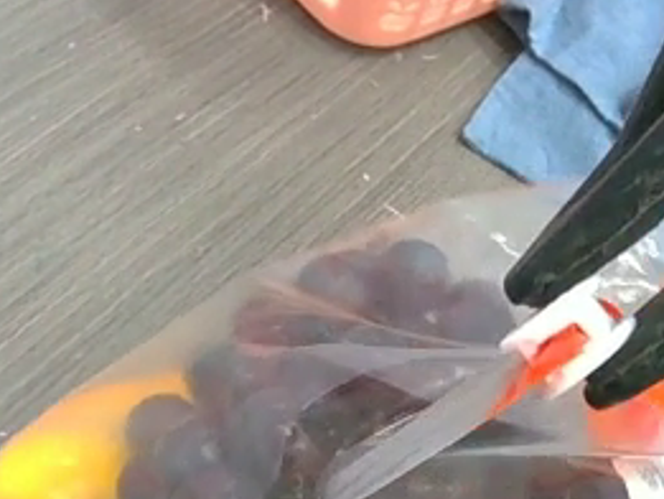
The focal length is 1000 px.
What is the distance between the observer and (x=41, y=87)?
0.469 meters

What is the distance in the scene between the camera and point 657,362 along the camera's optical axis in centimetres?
11.9

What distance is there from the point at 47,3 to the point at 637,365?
44.0cm

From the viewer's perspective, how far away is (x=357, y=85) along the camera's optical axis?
20.39 inches

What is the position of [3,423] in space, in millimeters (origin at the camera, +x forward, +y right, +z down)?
(368, -123, 65)

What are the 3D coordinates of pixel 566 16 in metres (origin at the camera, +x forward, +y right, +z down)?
(0.549, 0.124, -0.121)

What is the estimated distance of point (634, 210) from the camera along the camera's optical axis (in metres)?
0.117

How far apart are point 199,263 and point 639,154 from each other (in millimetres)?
330

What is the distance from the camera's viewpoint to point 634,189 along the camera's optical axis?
116mm

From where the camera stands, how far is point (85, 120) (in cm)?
46.4

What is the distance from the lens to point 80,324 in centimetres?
40.0

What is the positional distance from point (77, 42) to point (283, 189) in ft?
0.408

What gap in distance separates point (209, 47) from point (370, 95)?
83 mm

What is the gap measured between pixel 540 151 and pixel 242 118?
149mm

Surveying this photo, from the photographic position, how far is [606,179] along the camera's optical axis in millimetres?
117

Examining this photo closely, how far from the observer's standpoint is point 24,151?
445 mm

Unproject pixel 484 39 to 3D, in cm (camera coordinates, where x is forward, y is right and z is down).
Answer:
(55.9, 8.2, -11.1)

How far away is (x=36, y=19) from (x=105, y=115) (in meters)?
0.067
